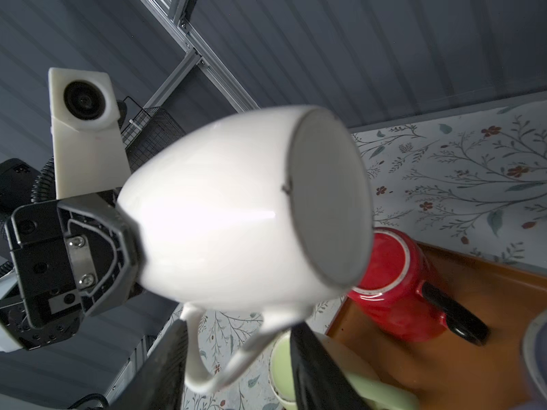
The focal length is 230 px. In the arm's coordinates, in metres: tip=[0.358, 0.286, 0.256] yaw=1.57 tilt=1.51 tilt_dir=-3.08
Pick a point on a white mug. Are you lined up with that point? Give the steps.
White mug: pixel (248, 207)
Going straight down, the gripper lands at: (237, 331)
Offset right in the image ~ 0.043 m
Offset up in the image ~ -0.005 m (as if seen from straight overhead; perspective puts the point's pixel above the landing spot)
Image right, in the arm's axes = (cos(yaw), sin(yaw)) = (cos(1.57), sin(1.57)) = (0.001, 1.000)
Image up, in the arm's axes = (-sin(yaw), cos(yaw)) = (-1.000, 0.001)
Move = offset right * image right + offset up * image up = 0.043 * (0.001, 1.000) + (-0.005) * (-1.000, 0.001) = (0.005, 0.043) m
New position = tip + move = (0.358, 0.286) + (0.005, 0.043) = (0.363, 0.329) m
Length of the move = sqrt(0.005**2 + 0.043**2) = 0.043 m
Lined up (within 0.02 m)? 0.043 >= 0.02, so no
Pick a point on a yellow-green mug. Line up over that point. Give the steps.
Yellow-green mug: pixel (379, 395)
Going straight down, the gripper lands at: (237, 331)
Offset right in the image ~ -0.002 m
Offset up in the image ~ 0.027 m (as if seen from straight overhead; perspective puts the point's pixel below the landing spot)
Image right, in the arm's axes = (cos(yaw), sin(yaw)) = (cos(1.57), sin(1.57)) = (0.001, 1.000)
Image up, in the arm's axes = (-sin(yaw), cos(yaw)) = (-1.000, 0.001)
Move = offset right * image right + offset up * image up = -0.002 * (0.001, 1.000) + 0.027 * (-1.000, 0.001) = (-0.027, -0.002) m
New position = tip + move = (0.358, 0.286) + (-0.027, -0.002) = (0.331, 0.284) m
Length of the move = sqrt((-0.027)**2 + (-0.002)**2) = 0.027 m
Lined up before moving (within 0.02 m)? 0.027 >= 0.02, so no
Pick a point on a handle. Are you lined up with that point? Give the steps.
Handle: pixel (464, 323)
Going straight down, the gripper lands at: (237, 331)
Offset right in the image ~ 0.080 m
Offset up in the image ~ 0.055 m
Image right, in the arm's axes = (cos(yaw), sin(yaw)) = (cos(1.57), sin(1.57)) = (0.001, 1.000)
Image up, in the arm's axes = (-sin(yaw), cos(yaw)) = (-1.000, 0.001)
Move = offset right * image right + offset up * image up = 0.080 * (0.001, 1.000) + 0.055 * (-1.000, 0.001) = (-0.055, 0.080) m
New position = tip + move = (0.358, 0.286) + (-0.055, 0.080) = (0.303, 0.366) m
Length of the move = sqrt((-0.055)**2 + 0.080**2) = 0.097 m
Lined up (within 0.02 m)? 0.097 >= 0.02, so no
